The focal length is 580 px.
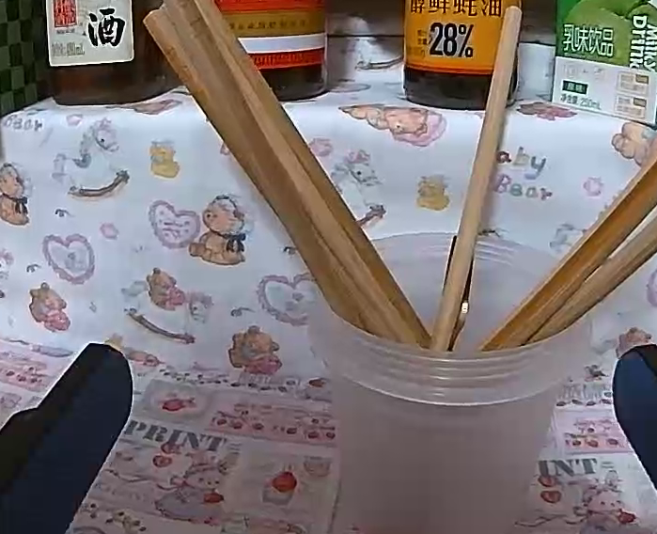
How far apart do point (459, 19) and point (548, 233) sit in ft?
0.370

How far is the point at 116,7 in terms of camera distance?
0.893ft

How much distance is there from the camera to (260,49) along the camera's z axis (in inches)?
10.80

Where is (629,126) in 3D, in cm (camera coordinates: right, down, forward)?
(14.5, -6.4, 24.5)

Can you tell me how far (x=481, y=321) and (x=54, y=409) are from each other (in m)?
0.170

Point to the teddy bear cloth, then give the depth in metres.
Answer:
[74, 196], 0.292 metres

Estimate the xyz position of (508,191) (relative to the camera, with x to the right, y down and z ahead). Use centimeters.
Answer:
(8.5, -3.5, 26.2)

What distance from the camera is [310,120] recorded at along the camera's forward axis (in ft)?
0.861

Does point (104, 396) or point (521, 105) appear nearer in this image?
point (104, 396)

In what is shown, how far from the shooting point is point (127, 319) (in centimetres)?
32.2

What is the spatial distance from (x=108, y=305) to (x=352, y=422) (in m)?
0.189

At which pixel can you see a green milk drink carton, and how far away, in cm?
[624, 13], 23.4 cm

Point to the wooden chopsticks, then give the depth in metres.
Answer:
[281, 149], 0.176 metres

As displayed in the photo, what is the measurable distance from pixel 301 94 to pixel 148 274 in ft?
0.420

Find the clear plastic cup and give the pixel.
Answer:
(438, 441)

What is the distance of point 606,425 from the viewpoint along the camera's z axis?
26.5 centimetres

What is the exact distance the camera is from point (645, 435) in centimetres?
9.1

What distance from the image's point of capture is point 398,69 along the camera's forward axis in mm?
345

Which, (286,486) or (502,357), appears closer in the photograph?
(502,357)

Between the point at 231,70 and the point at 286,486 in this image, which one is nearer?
the point at 231,70

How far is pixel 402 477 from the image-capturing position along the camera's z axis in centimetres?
18.7
